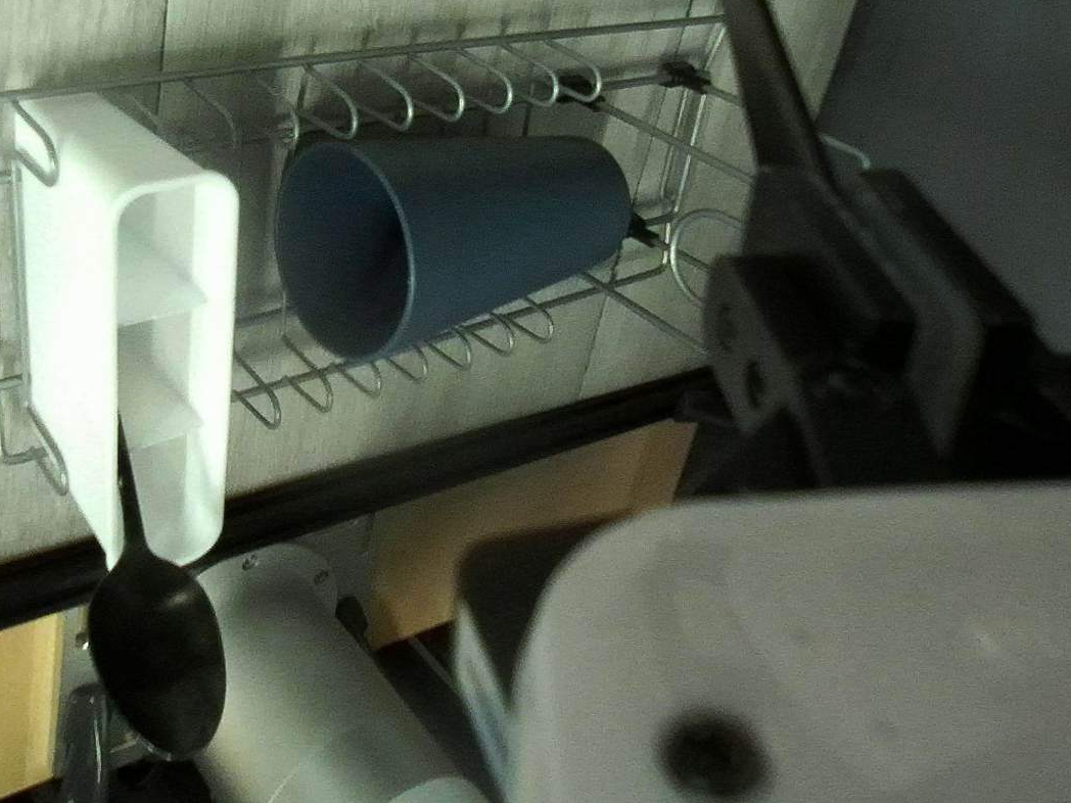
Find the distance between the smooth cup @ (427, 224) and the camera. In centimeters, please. 42.0 cm from the camera.
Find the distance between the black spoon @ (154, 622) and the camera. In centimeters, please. 34.7 cm from the camera.
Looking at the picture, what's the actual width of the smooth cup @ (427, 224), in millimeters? It measures about 77 mm.
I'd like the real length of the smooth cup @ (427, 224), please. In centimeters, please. It measures roughly 15.6 cm.
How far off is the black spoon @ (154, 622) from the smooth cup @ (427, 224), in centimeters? Straight line: 17.1 cm.
